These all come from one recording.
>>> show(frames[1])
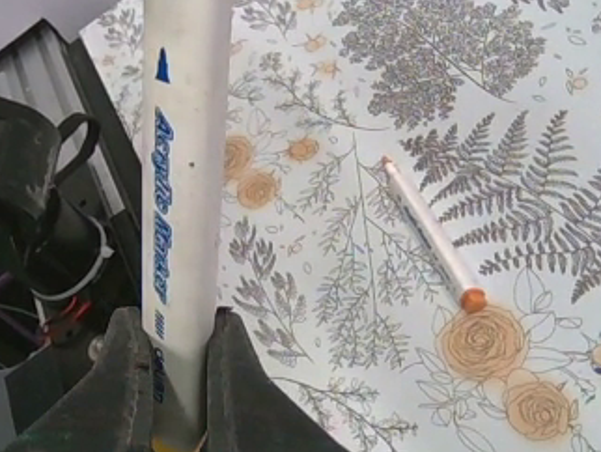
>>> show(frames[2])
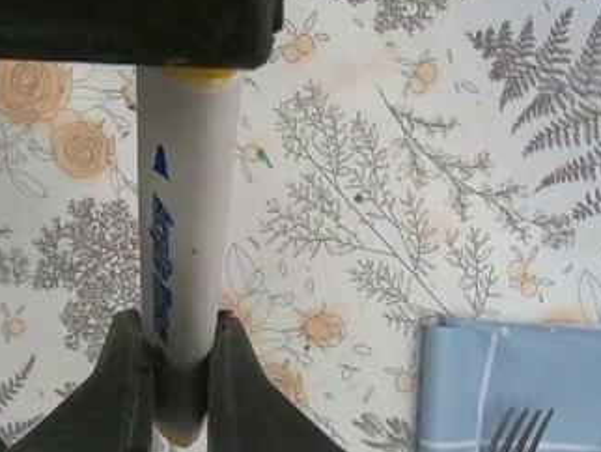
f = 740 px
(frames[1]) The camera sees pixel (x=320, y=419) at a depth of 38 centimeters.
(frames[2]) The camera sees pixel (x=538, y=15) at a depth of 38 centimeters.
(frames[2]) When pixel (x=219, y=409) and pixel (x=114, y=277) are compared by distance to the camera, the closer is pixel (x=219, y=409).
